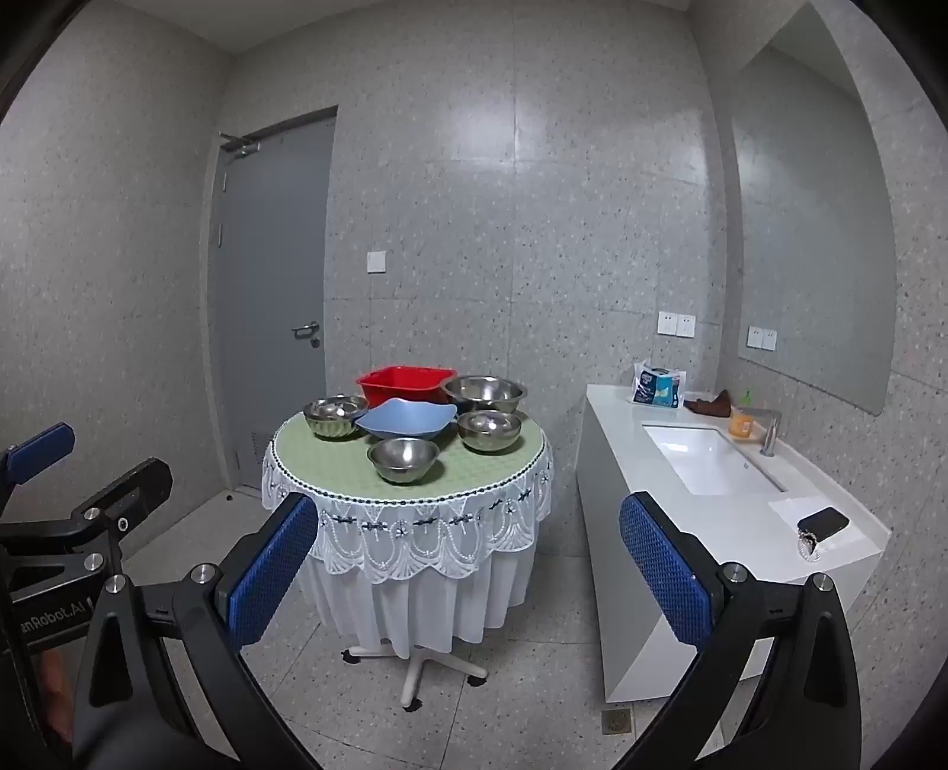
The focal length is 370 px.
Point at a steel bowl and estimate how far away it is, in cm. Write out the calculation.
Pixel: (400, 461)
Opposite edges: (370, 460), (435, 460)
Size in the image = 435 - 370 = 65 px
True size: about 10.9 cm
Depth = focal length * true size / size in the image = 370 * 10.9 / 65 = 62.0 cm
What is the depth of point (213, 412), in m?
1.900
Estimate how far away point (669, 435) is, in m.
1.078
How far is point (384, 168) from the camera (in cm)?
138.4
